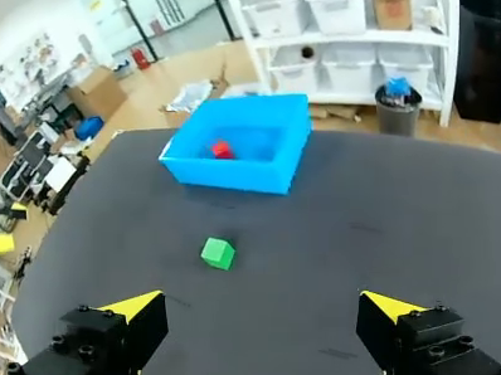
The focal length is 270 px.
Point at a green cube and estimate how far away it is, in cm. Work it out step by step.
Pixel: (215, 253)
Opposite edges: (203, 248), (233, 258)
Apparent size = √((233 − 203)² + (258 − 248)²) = 32 px
Actual size ≈ 4.2 cm
Depth = focal length × actual size ÷ apparent size = 270 × 4.2 ÷ 32 = 35.4 cm
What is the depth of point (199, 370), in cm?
27.2
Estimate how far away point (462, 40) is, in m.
1.017
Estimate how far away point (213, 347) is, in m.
0.287
